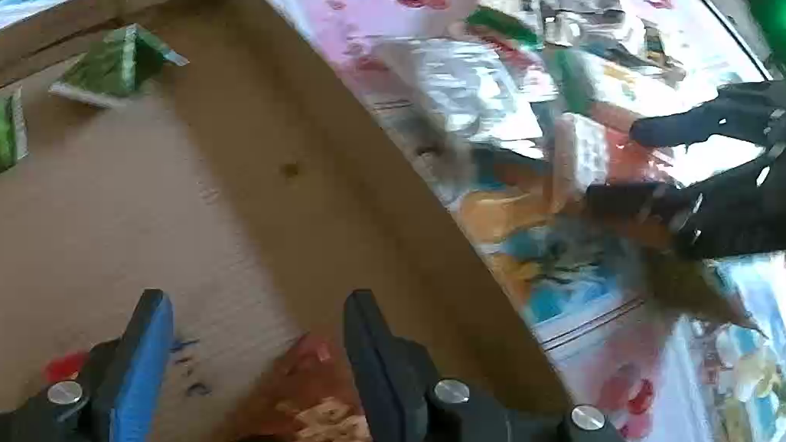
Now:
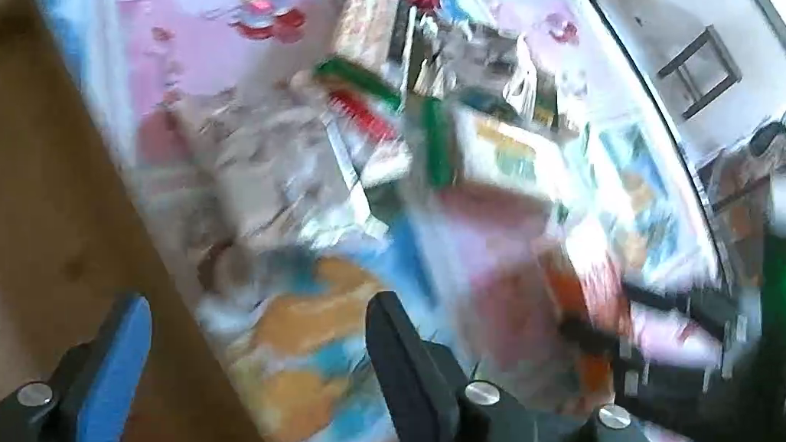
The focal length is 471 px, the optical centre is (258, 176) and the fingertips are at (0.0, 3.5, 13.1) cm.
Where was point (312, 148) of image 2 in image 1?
[488, 71]
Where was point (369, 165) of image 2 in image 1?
[527, 87]
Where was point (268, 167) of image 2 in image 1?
[460, 84]
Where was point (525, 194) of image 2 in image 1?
[650, 117]
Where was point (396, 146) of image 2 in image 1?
[542, 75]
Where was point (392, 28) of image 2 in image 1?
out of view
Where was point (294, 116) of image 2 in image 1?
[467, 50]
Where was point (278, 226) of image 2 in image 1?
[475, 128]
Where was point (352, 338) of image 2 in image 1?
[535, 228]
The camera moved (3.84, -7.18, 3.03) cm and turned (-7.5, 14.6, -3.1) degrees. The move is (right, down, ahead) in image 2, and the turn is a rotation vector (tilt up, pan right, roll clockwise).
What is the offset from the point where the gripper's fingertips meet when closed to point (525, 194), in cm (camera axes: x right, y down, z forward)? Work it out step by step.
In image 1: (650, 117)
Lens distortion: too large to triangulate
Depth ≈ 24.8 cm
Right of the camera ≈ 15.9 cm
Down from the camera ≈ 1.1 cm
From the fingertips = (right, down, depth) - fingertips = (15.9, 1.1, 24.8) - (0.0, 3.5, 13.1) = (15.9, -2.4, 11.7) cm
Between the fingers? no
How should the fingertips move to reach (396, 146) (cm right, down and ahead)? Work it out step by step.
In image 1: (542, 75)
Lens distortion: too large to triangulate
Depth ≈ 23.5 cm
Right of the camera ≈ 7.1 cm
Down from the camera ≈ -1.6 cm
From the fingertips = (right, down, depth) - fingertips = (7.1, -1.6, 23.5) - (0.0, 3.5, 13.1) = (7.1, -5.1, 10.4) cm
Between the fingers? no
